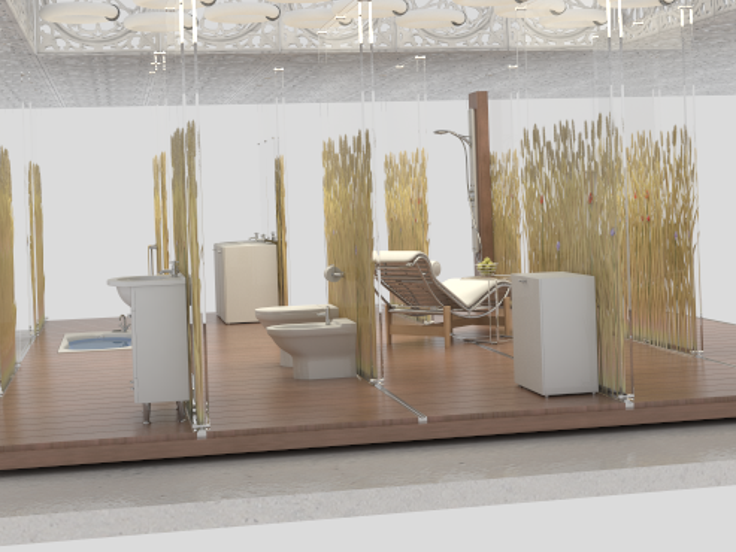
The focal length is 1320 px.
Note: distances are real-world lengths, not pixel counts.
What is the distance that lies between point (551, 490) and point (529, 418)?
964mm

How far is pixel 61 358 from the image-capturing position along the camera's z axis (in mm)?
11122

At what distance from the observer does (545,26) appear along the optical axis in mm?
8823

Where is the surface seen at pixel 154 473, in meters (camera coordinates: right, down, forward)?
(-1.13, 1.04, 7.11)

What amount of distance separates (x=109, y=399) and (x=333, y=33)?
3142 millimetres

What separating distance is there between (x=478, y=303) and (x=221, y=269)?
11.7ft

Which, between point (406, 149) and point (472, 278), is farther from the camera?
point (406, 149)

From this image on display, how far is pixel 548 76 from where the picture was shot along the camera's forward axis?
8824 millimetres

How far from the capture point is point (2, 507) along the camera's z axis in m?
6.44

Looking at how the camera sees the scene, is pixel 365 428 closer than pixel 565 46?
Yes

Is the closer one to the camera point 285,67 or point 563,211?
point 563,211

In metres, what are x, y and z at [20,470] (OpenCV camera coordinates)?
(-1.89, 1.06, 7.33)

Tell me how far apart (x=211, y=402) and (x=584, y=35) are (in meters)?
3.28

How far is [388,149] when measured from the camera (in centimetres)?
1409

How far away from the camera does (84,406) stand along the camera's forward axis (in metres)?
8.45

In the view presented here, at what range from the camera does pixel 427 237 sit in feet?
42.1

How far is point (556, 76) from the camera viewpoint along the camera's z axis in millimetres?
8672

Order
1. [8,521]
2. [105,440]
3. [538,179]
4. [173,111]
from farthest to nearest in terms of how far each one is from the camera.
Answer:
1. [538,179]
2. [173,111]
3. [105,440]
4. [8,521]

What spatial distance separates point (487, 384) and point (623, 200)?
1679mm

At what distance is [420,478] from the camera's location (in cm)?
676

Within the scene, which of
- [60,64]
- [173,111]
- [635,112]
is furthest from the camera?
[60,64]

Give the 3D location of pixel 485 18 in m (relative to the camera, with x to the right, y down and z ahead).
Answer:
(1.27, -2.77, 14.10)

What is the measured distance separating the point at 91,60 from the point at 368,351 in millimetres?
6326
